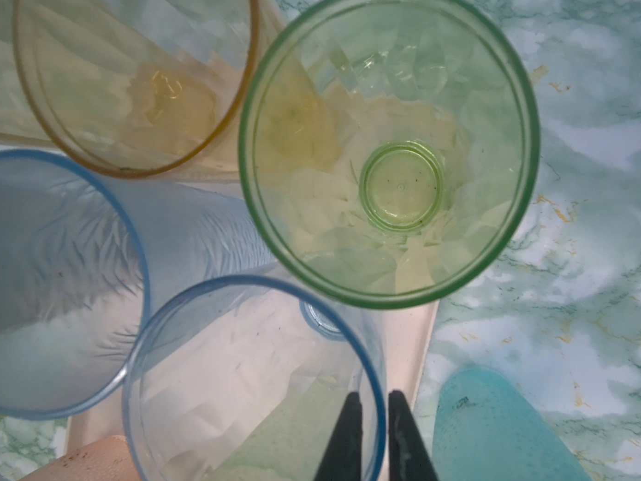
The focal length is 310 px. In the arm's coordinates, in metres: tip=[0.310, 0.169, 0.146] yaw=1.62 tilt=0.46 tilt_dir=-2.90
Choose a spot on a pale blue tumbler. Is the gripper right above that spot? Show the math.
Pale blue tumbler: pixel (507, 468)
Going straight down, the gripper lands at: (367, 408)
Gap right in the picture ~ 0.052 m
Gap up in the picture ~ -0.038 m
Picture right, in the arm's axes = (cos(yaw), sin(yaw)) = (cos(1.62), sin(1.62)) = (-0.049, 0.999)
Picture up, in the arm's axes = (-sin(yaw), cos(yaw)) = (-0.999, -0.049)
Move = gap right * picture right + gap up * picture up = 0.052 * (-0.049, 0.999) + (-0.038) * (-0.999, -0.049) = (0.035, 0.054) m
Goal = tip + move = (0.310, 0.169) + (0.035, 0.054) = (0.345, 0.223) m
Distance to move = sqrt(0.035**2 + 0.054**2) = 0.064 m
Lined up (within 0.02 m)? 0.064 >= 0.02, so no
